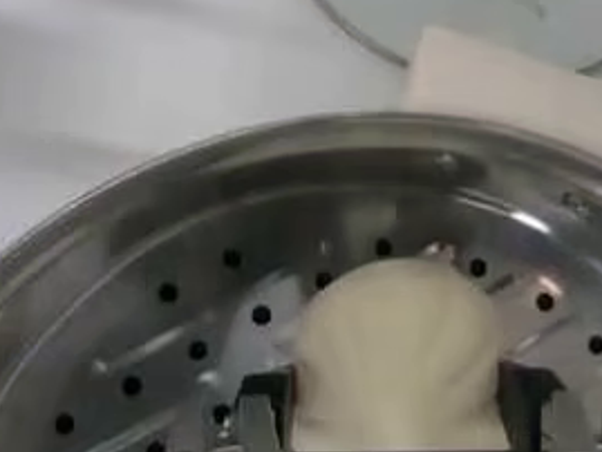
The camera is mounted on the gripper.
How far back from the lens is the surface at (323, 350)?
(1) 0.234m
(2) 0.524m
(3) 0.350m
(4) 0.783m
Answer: 1
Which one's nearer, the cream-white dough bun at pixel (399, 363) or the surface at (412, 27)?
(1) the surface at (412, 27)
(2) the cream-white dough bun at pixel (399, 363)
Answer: 2
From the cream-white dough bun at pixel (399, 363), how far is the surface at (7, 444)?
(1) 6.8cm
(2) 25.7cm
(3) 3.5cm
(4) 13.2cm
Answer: 4
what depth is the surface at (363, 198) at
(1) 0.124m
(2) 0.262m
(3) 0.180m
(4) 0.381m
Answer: 2
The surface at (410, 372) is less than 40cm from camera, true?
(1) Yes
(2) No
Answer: 1
